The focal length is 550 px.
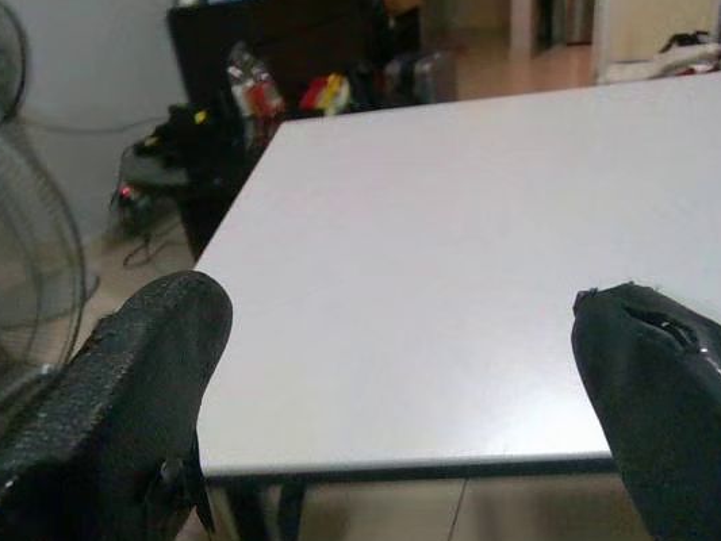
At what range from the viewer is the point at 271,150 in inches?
30.01

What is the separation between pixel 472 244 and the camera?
44.6 cm

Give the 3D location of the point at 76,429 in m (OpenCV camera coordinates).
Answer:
(-0.030, 0.017, 0.059)

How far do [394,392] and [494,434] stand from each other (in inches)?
2.37

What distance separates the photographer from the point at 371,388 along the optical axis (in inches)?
12.61

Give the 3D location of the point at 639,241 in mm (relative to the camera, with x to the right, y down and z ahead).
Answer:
(207, -21, 415)

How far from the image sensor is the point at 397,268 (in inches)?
16.94

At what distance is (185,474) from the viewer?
8.1 centimetres

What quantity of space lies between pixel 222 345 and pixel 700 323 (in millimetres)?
76

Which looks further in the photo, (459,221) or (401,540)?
(401,540)

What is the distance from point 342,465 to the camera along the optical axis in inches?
11.07

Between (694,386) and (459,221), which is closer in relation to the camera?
(694,386)

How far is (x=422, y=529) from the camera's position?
92.9 centimetres

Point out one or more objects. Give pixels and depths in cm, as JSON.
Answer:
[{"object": "tabletop", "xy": [459, 256], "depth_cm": 43.3}]

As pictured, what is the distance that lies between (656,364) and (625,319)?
0.035 ft

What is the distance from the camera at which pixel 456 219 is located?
485 millimetres

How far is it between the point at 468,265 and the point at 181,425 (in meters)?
0.357
